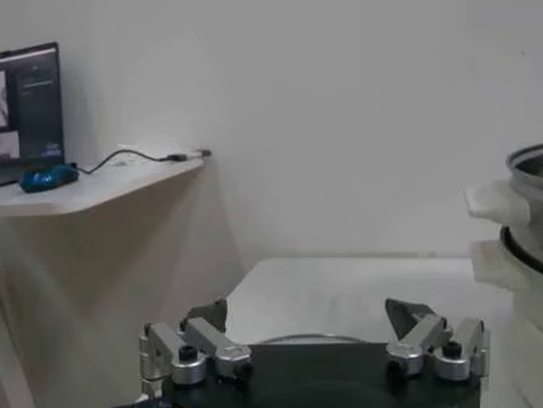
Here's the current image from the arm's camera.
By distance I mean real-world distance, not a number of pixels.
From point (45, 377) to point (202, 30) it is 1.067 metres.
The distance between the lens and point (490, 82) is 0.596 metres.
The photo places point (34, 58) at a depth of 0.852 metres.
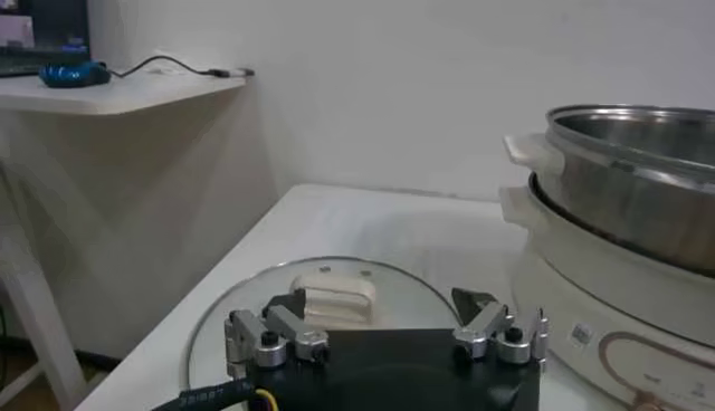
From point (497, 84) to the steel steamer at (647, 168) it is 0.426 metres.
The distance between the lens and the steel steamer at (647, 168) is 0.251 metres.
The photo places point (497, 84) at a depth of 0.631 metres.
